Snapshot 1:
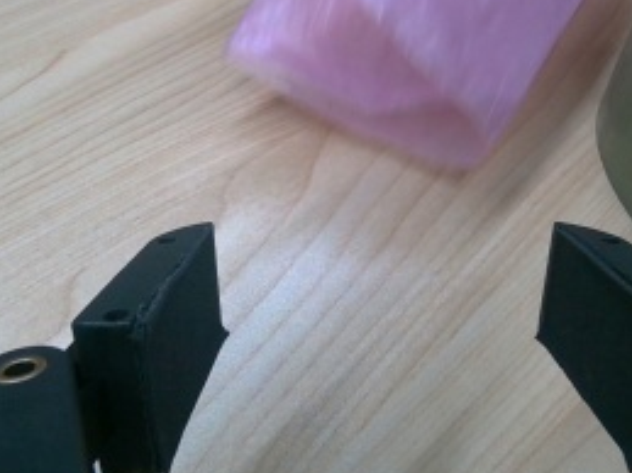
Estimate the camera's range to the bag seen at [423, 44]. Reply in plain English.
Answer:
From the viewpoint of this photo, the bag seen at [423, 44] is 15.3 cm away.
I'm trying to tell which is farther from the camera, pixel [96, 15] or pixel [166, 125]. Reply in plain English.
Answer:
Checking pixel [96, 15] against pixel [166, 125], the farther from the camera turns out to be pixel [96, 15].
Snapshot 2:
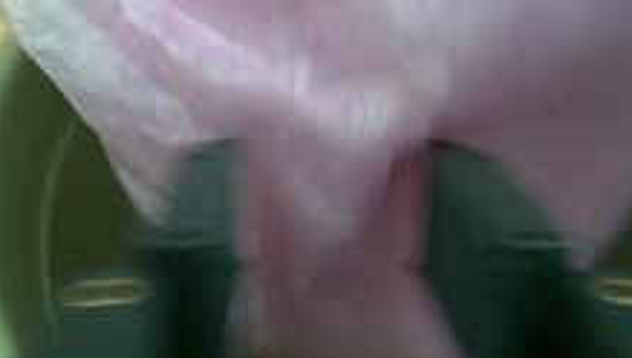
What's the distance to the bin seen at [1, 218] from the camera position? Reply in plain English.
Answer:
The bin seen at [1, 218] lies at roughly 13.8 cm from the camera.
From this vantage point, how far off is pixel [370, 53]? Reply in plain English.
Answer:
The depth of pixel [370, 53] is 10.1 cm.
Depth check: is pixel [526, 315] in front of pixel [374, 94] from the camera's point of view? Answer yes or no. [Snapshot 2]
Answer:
Yes.
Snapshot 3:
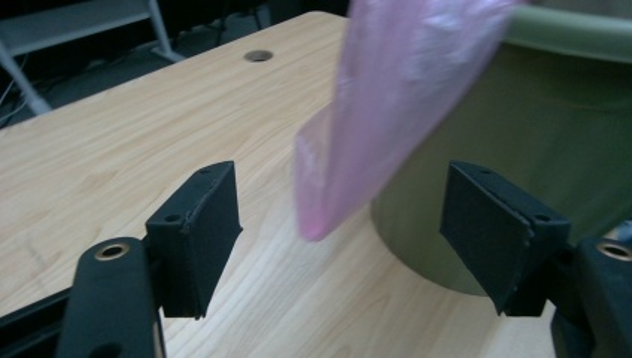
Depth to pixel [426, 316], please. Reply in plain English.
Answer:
From the lens, pixel [426, 316] is about 23.1 cm away.
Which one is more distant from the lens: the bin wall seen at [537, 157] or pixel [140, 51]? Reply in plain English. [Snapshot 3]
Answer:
Between the bin wall seen at [537, 157] and pixel [140, 51], the greater distance from the camera belongs to pixel [140, 51].
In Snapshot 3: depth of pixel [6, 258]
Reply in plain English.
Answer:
Pixel [6, 258] has a depth from the camera of 26.3 cm.
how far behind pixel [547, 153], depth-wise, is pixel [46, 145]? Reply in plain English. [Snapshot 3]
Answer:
How much farther pixel [46, 145] is than pixel [547, 153] from the camera: 21.4 cm.
